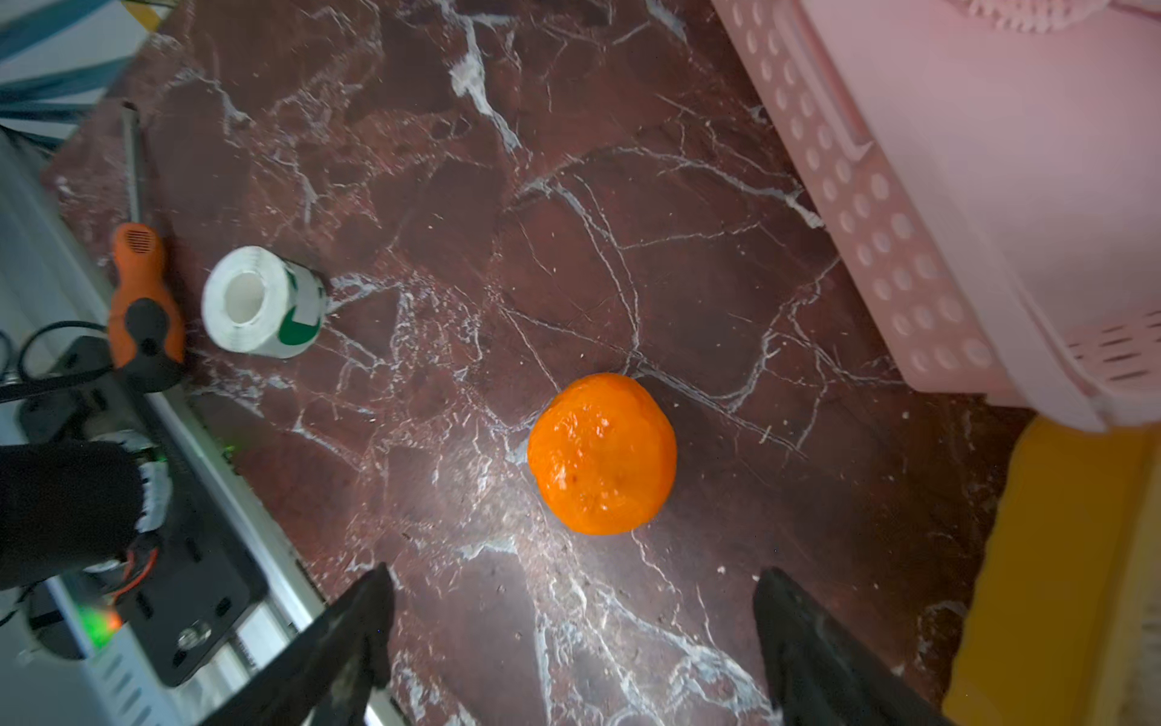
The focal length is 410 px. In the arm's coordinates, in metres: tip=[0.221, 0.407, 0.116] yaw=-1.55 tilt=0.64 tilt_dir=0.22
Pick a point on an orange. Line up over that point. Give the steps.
Orange: at (602, 442)
Spot straight below the gripper: (597, 525)
Offset right in the picture ≈ 0.003 m
Offset up in the picture ≈ 0.030 m
Picture right, in the arm's axes = (cos(yaw), sin(yaw)) = (cos(-1.55), sin(-1.55)) = (0.021, -1.000)
Picture up, in the arm's axes = (-sin(yaw), cos(yaw)) = (1.000, 0.021)
Move = offset right × picture right + offset up × picture up = 0.003 × (0.021, -1.000) + 0.030 × (1.000, 0.021) = (0.030, -0.002) m
Goal = tip + move = (0.221, 0.407) + (0.030, -0.002) = (0.251, 0.405) m
Distance to move = √(0.030² + (-0.002)²) = 0.030 m
Lined up already (within 0.02 m)? 0.030 ≥ 0.02, so no
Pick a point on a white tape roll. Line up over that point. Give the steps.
White tape roll: at (263, 298)
Spot straight below the gripper: (597, 525)
Offset right in the picture ≈ -0.177 m
Offset up in the picture ≈ 0.098 m
Picture right, in the arm's axes = (cos(yaw), sin(yaw)) = (cos(-1.55), sin(-1.55)) = (0.021, -1.000)
Picture up, in the arm's axes = (-sin(yaw), cos(yaw)) = (1.000, 0.021)
Move = offset right × picture right + offset up × picture up = -0.177 × (0.021, -1.000) + 0.098 × (1.000, 0.021) = (0.094, 0.179) m
Goal = tip + move = (0.221, 0.407) + (0.094, 0.179) = (0.315, 0.586) m
Distance to move = √(0.094² + 0.179²) = 0.202 m
Lined up already (within 0.02 m)? 0.202 ≥ 0.02, so no
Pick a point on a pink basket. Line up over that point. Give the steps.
Pink basket: at (973, 142)
Spot straight below the gripper: (597, 525)
Offset right in the picture ≈ 0.169 m
Offset up in the picture ≈ 0.155 m
Picture right, in the arm's axes = (cos(yaw), sin(yaw)) = (cos(-1.55), sin(-1.55)) = (0.021, -1.000)
Picture up, in the arm's axes = (-sin(yaw), cos(yaw)) = (1.000, 0.021)
Move = offset right × picture right + offset up × picture up = 0.169 × (0.021, -1.000) + 0.155 × (1.000, 0.021) = (0.159, -0.166) m
Goal = tip + move = (0.221, 0.407) + (0.159, -0.166) = (0.380, 0.241) m
Distance to move = √(0.159² + (-0.166)²) = 0.230 m
Lined up already (within 0.02 m)? 0.230 ≥ 0.02, so no
